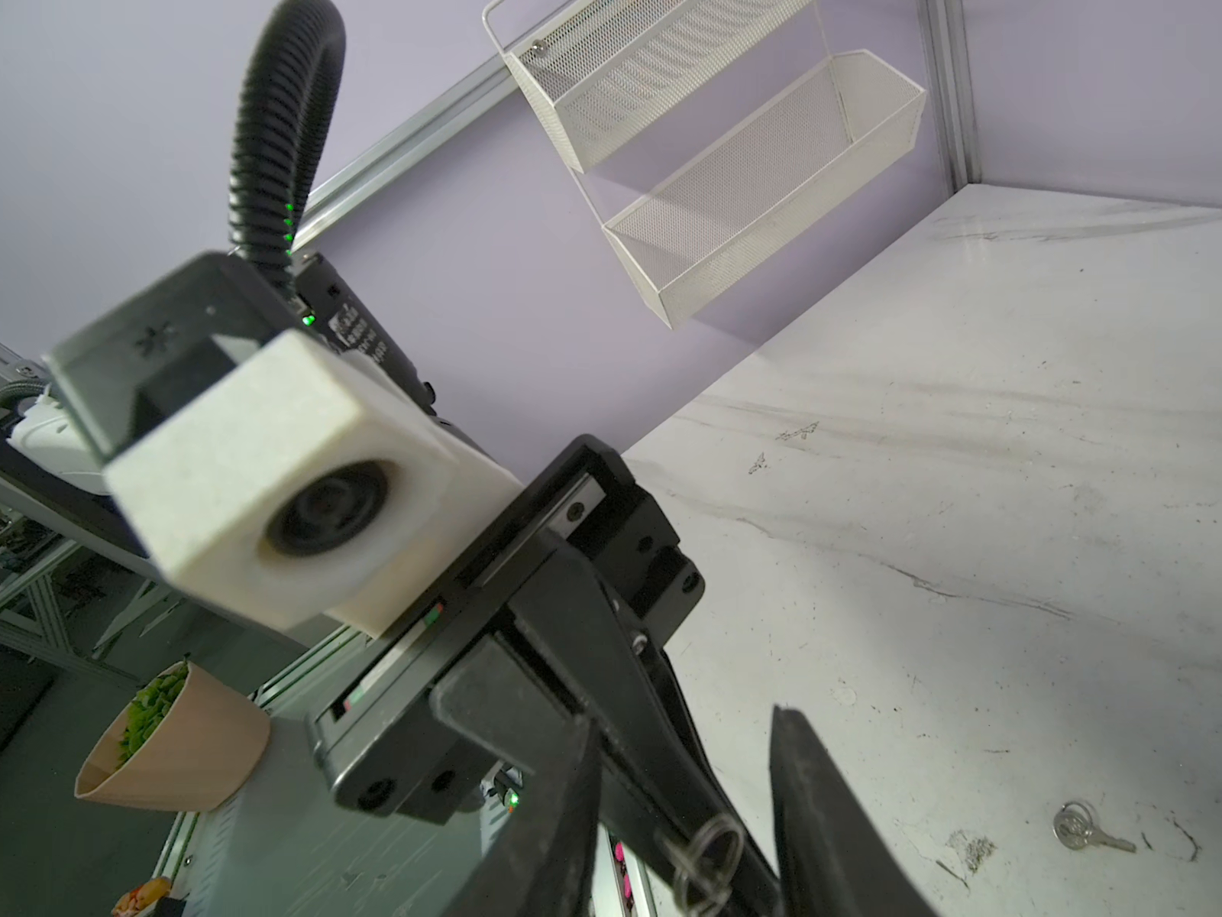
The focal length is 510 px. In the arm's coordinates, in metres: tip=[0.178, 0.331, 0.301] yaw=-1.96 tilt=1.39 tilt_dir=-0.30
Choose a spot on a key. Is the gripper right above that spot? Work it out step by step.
Key: at (1077, 829)
Where the gripper would land: (708, 769)
Offset right in the image: about 0.086 m
Offset up in the image: about 0.046 m (as if seen from straight overhead; perspective puts the point's pixel below the landing spot)
Image right, in the arm's axes = (cos(yaw), sin(yaw)) = (cos(-1.96), sin(-1.96)) = (-0.379, -0.925)
Image up, in the arm's axes = (-sin(yaw), cos(yaw)) = (0.925, -0.379)
Move = offset right * image right + offset up * image up = 0.086 * (-0.379, -0.925) + 0.046 * (0.925, -0.379) = (0.010, -0.097) m
New position = tip + move = (0.178, 0.331) + (0.010, -0.097) = (0.188, 0.234) m
Length of the move = sqrt(0.010^2 + (-0.097)^2) = 0.098 m
Lined up (within 0.02 m)? 0.098 >= 0.02, so no
